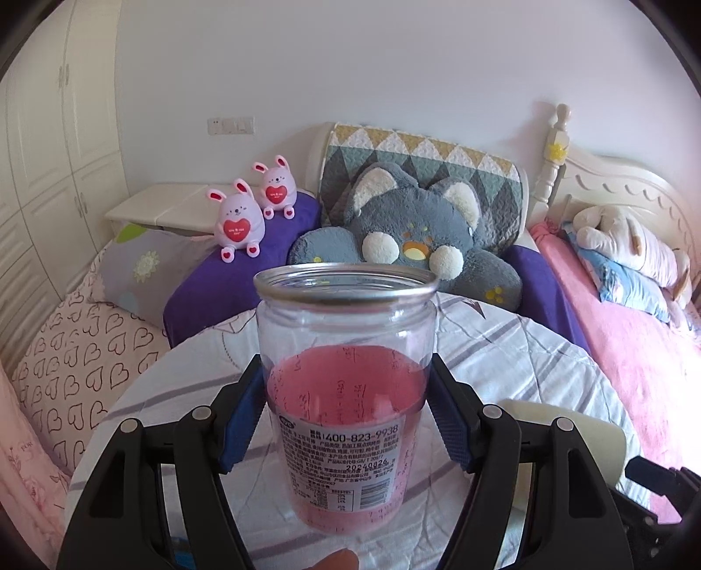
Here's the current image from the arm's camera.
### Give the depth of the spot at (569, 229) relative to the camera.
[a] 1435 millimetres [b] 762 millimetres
b

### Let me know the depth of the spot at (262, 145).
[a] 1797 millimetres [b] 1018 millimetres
b

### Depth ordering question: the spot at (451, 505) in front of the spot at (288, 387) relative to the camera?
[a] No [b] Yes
a

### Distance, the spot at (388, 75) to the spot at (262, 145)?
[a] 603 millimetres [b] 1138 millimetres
a

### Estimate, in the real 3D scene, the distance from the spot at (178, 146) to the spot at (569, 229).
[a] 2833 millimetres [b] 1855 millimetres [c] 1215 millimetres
b

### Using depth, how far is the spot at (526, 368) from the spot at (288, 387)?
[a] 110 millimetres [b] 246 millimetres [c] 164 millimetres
b

